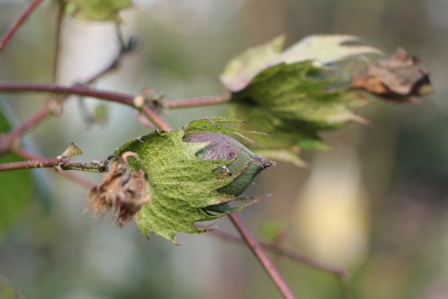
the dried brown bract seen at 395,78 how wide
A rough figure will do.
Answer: Roughly 19 millimeters.
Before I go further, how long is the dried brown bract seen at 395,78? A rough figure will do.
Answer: Looks like 28 millimeters.
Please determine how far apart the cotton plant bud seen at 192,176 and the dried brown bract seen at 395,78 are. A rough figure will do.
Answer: Roughly 110 millimeters.
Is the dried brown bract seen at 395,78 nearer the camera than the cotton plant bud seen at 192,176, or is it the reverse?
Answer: The cotton plant bud is in front.
